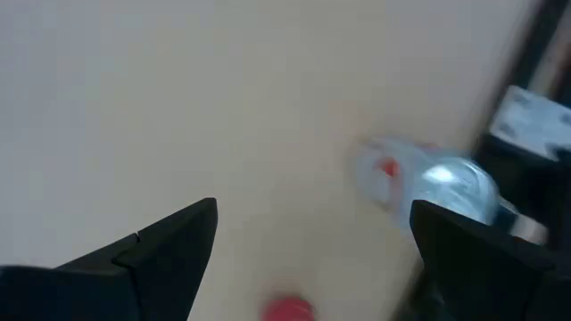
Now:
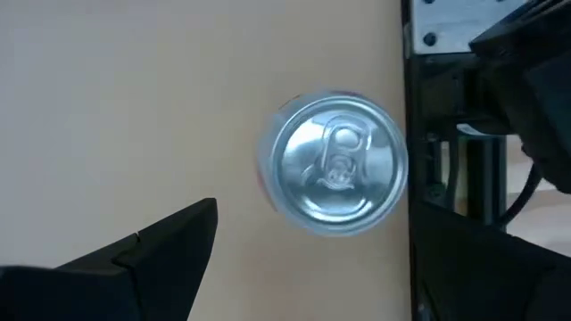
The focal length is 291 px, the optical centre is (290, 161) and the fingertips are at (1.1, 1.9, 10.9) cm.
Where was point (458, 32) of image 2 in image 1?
[534, 137]
